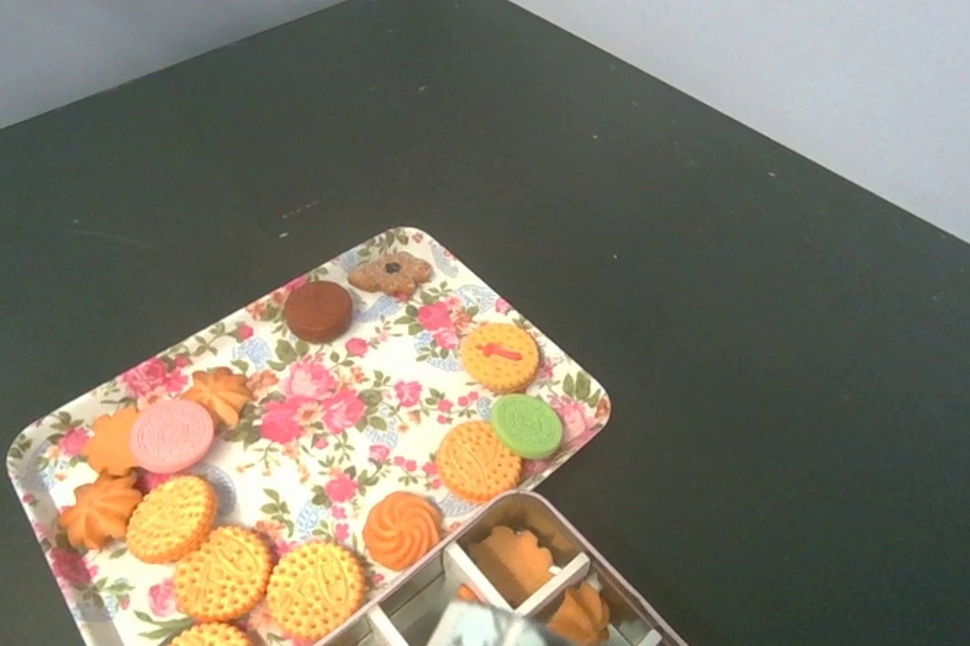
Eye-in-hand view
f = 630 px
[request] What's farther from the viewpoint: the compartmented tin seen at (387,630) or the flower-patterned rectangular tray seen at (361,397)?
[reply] The flower-patterned rectangular tray
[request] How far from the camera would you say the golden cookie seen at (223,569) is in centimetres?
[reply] 31.7 centimetres
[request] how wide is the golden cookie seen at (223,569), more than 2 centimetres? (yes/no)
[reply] Yes
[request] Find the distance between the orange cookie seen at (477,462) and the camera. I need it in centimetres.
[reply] 35.5 centimetres
